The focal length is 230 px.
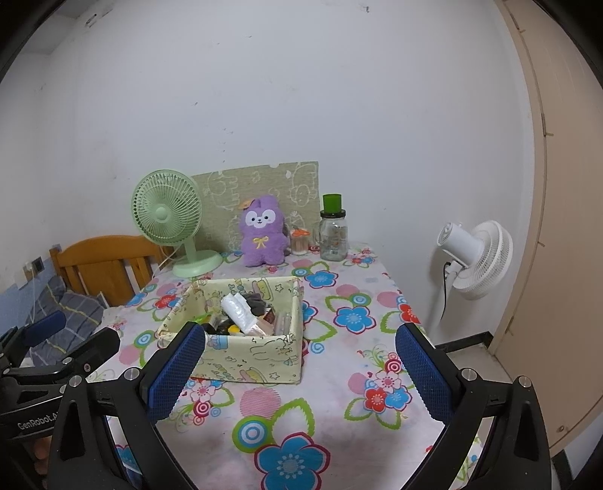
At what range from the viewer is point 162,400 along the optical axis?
6.3 centimetres

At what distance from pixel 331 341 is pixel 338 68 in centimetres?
78.2

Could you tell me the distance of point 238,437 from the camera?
221mm

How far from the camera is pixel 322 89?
593mm

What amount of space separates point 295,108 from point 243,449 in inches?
32.31

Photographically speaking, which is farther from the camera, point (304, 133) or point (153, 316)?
point (304, 133)

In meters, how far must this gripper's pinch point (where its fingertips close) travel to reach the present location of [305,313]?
0.33

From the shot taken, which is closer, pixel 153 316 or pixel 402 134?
pixel 153 316

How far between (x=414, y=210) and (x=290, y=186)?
449 millimetres

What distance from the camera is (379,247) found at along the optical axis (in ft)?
2.65

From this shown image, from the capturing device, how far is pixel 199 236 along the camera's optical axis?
0.79 meters

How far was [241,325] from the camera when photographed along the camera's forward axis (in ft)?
1.06

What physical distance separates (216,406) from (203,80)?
0.89m

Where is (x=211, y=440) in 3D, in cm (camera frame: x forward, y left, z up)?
(21.2, 11.1, -23.1)

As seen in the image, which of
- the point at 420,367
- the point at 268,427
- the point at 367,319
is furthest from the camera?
the point at 367,319

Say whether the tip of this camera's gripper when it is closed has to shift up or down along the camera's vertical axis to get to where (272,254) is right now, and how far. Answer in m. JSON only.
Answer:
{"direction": "up", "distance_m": 0.046}

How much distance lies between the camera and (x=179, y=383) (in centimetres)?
7.9

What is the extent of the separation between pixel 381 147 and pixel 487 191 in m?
0.52

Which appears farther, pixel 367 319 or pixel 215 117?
pixel 215 117

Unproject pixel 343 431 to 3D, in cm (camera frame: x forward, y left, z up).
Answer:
(22.4, -5.3, -21.2)

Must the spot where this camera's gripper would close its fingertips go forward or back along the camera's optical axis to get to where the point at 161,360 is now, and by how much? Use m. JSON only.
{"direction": "back", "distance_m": 0.055}

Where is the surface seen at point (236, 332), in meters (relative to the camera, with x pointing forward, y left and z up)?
(0.334, 0.097, -0.114)

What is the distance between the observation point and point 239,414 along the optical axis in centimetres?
25.5

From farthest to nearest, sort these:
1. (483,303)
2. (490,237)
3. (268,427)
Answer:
(483,303), (490,237), (268,427)

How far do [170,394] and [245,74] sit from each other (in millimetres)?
828

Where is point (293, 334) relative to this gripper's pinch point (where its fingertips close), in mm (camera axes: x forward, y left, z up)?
(136, 9, -53)

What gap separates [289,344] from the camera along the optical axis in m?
0.26
